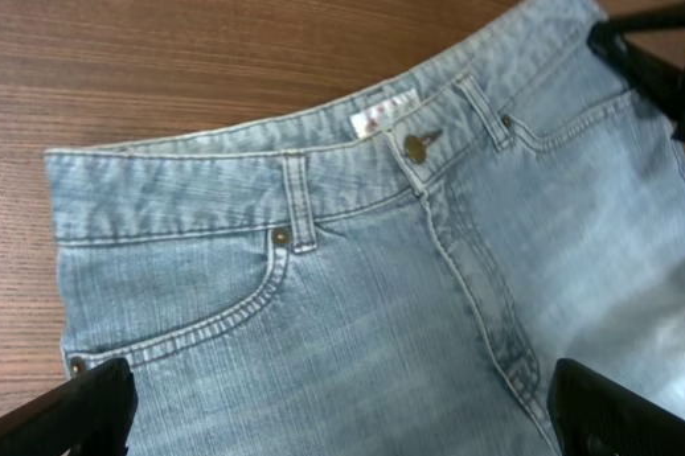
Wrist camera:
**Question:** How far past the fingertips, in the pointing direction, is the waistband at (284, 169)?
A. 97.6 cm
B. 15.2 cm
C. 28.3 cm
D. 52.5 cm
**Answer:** B

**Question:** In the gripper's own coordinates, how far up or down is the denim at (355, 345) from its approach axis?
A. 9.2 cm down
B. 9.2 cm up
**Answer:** A

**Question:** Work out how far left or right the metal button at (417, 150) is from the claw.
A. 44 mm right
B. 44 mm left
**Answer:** A

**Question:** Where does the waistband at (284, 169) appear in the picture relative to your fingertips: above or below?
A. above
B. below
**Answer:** A

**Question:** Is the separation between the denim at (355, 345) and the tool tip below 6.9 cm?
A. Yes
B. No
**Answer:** B

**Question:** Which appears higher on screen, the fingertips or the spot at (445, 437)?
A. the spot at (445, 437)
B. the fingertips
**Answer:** B

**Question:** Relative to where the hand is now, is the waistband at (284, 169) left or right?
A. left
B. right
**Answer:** A

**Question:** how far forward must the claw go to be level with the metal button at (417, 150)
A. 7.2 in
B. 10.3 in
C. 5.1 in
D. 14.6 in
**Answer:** A

